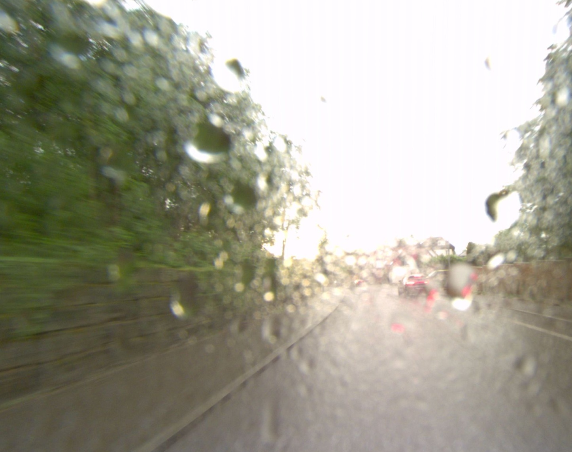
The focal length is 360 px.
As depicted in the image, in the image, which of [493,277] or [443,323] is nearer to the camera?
[443,323]

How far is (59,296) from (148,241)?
8.93ft

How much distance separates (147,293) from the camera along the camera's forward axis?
27.0ft

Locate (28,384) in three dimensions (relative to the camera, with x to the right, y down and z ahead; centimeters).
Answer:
(-323, 211, 533)

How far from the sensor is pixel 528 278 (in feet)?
52.3

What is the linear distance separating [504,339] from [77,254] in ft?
30.6

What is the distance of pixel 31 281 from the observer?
19.6 ft

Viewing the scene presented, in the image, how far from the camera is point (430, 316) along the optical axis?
13.0 metres

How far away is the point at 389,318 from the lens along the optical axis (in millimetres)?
12850

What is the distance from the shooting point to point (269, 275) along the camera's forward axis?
16.8 m

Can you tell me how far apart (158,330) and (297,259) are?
652 inches

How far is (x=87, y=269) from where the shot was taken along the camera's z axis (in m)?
7.69

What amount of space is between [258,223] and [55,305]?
105ft

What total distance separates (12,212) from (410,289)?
21208 millimetres

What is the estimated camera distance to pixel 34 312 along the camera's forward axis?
19.0ft

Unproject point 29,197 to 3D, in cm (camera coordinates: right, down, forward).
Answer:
(-394, -35, 708)

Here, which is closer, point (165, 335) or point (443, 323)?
point (165, 335)

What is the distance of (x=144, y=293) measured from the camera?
26.5ft

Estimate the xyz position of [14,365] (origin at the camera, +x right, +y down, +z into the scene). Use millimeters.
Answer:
(-3321, 1825, 5273)

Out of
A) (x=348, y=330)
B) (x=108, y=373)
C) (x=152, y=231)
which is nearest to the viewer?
(x=108, y=373)

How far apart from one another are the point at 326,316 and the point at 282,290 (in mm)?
4094

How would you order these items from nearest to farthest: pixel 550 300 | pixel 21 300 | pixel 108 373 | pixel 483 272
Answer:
pixel 21 300, pixel 108 373, pixel 550 300, pixel 483 272

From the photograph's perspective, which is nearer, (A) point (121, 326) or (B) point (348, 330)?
(A) point (121, 326)
